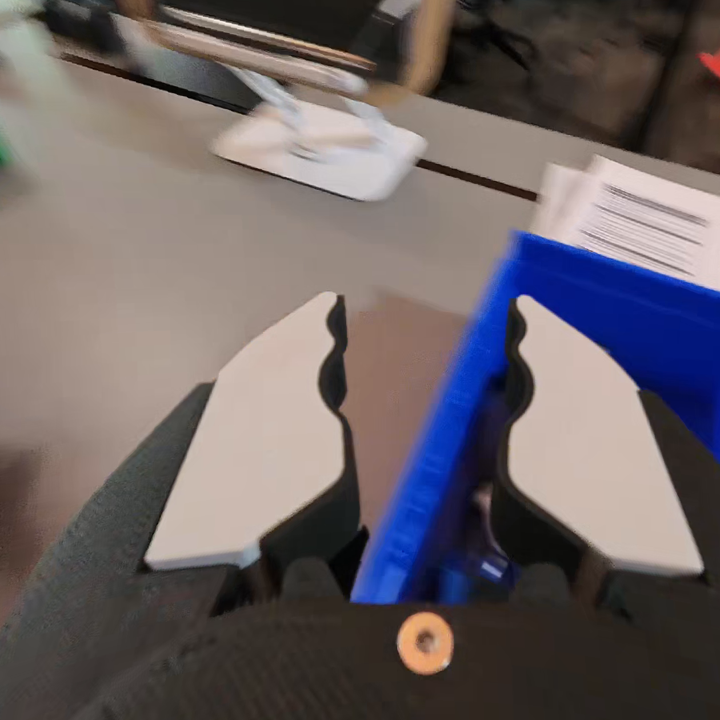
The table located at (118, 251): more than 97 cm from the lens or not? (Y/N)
N
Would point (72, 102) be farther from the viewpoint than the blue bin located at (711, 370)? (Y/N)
Y
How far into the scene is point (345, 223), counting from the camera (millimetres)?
504
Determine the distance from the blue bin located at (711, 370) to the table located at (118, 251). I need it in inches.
21.8
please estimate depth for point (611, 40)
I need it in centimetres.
251.9
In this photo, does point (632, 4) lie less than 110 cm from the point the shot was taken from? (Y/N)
N
